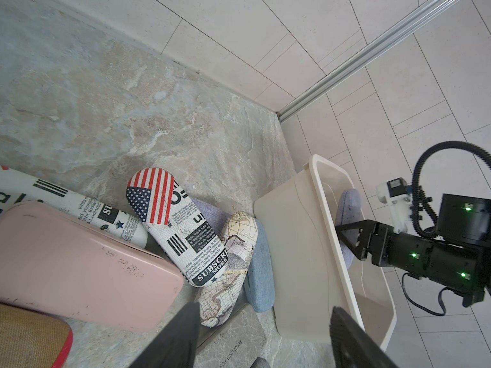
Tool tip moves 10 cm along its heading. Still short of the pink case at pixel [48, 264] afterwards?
Nope.

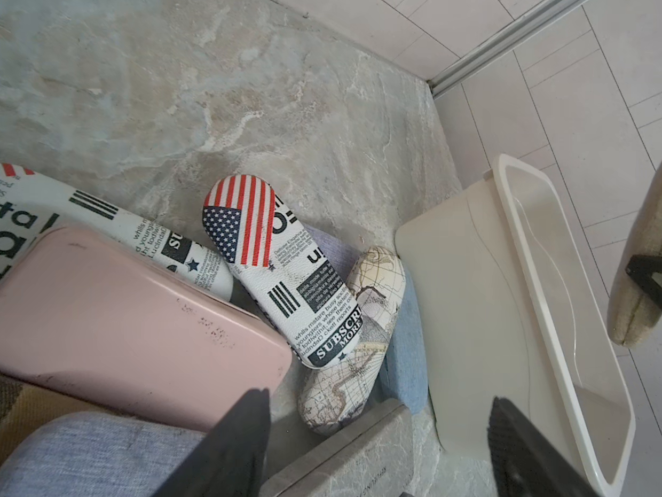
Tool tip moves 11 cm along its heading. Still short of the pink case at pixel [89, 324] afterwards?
Nope.

